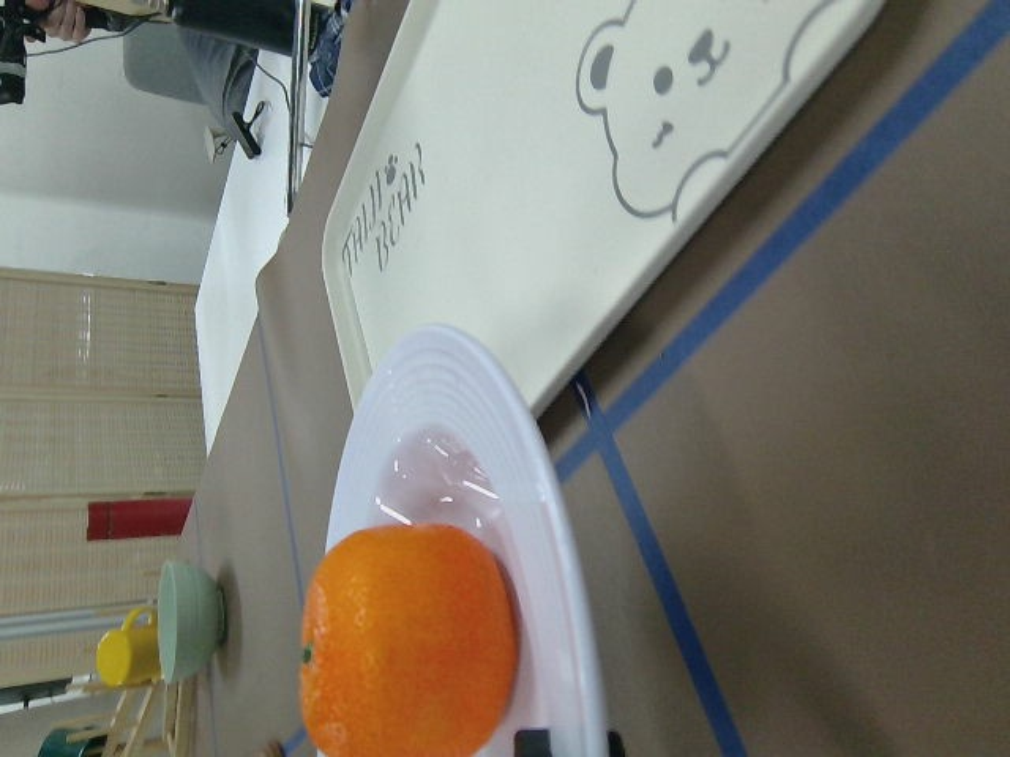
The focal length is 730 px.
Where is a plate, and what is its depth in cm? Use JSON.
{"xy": [444, 448], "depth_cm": 22.5}
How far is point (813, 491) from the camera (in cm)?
20.8
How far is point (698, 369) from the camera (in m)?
0.246
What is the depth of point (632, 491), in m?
0.272
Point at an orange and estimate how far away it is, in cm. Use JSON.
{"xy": [407, 623], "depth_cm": 17.7}
